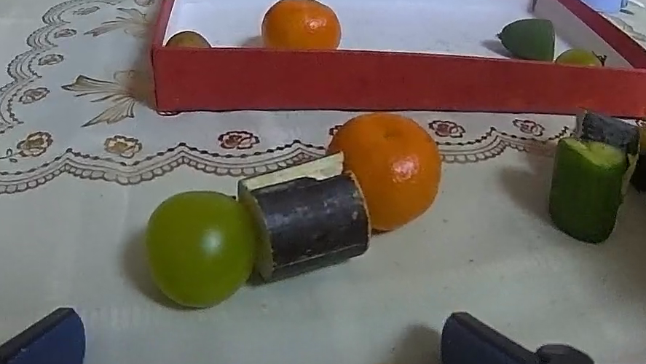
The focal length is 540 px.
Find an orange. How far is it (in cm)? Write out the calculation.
Location: (390, 155)
Edge pixels: (363, 114), (421, 214)
Size in pixels = sqrt((421 - 363)**2 + (214 - 114)**2) = 116 px
Actual size ~ 4.1 cm
Depth = focal length * actual size / size in pixels = 540 * 4.1 / 116 = 19.1 cm
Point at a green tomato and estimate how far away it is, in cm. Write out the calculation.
Location: (199, 237)
Edge pixels: (199, 191), (199, 307)
Size in pixels = 307 - 191 = 116 px
Actual size ~ 3.3 cm
Depth = focal length * actual size / size in pixels = 540 * 3.3 / 116 = 15.4 cm
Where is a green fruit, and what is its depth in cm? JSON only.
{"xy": [527, 39], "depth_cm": 32.0}
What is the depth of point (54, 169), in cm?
21.8
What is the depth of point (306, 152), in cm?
23.5
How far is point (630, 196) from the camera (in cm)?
21.5
